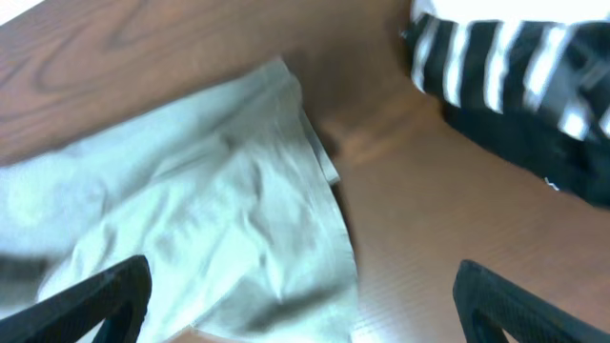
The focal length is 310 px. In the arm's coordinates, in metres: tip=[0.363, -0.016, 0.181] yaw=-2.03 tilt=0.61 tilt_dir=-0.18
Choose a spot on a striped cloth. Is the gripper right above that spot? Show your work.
Striped cloth: at (502, 67)
Spot straight below the gripper: (343, 241)
Gap right in the picture ≈ 0.109 m
Gap up in the picture ≈ 0.116 m
Picture right, in the arm's axes = (cos(yaw), sin(yaw)) = (cos(-2.03), sin(-2.03)) = (-0.443, -0.896)
Picture up, in the arm's axes = (-sin(yaw), cos(yaw)) = (0.896, -0.443)
Move = gap right × picture right + gap up × picture up = 0.109 × (-0.443, -0.896) + 0.116 × (0.896, -0.443) = (0.056, -0.149) m
New position = tip + move = (0.363, -0.016) + (0.056, -0.149) = (0.419, -0.165) m
Distance to move = √(0.056² + (-0.149)²) = 0.159 m
Lined up (within 0.02 m)? 0.159 ≥ 0.02, so no
